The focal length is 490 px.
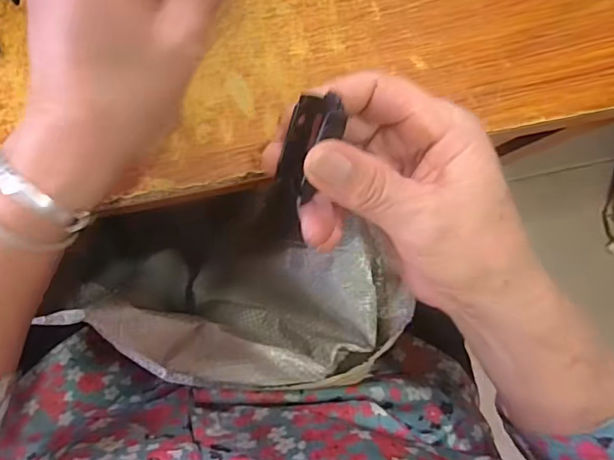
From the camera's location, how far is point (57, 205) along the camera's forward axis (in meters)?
0.19

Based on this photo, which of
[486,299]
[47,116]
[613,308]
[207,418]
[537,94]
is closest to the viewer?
[47,116]

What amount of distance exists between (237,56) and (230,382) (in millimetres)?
229

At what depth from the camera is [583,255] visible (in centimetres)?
95.4

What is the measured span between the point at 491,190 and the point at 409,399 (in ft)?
0.75

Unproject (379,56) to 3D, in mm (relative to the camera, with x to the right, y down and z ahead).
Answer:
(41, -103, 290)

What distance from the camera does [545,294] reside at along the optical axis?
0.761ft

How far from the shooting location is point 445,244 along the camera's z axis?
211 millimetres

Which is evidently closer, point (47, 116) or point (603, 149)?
point (47, 116)

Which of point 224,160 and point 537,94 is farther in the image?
point 537,94

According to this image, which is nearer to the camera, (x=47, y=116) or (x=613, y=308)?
(x=47, y=116)

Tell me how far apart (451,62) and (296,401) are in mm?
252

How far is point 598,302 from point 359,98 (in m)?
0.89

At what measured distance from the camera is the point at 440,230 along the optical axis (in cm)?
20.9

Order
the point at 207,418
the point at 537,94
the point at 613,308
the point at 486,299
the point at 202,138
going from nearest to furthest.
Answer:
the point at 486,299 → the point at 202,138 → the point at 537,94 → the point at 207,418 → the point at 613,308

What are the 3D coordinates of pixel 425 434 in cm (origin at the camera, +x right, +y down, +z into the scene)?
(8.3, 14.8, 38.5)

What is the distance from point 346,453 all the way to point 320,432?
0.091 feet

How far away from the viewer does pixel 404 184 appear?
0.21 meters

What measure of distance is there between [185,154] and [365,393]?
22.6cm

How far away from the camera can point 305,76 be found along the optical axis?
285 mm

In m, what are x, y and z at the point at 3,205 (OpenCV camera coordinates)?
(-0.123, -0.010, 0.184)

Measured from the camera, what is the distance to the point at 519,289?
227mm

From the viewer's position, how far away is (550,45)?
0.30 metres
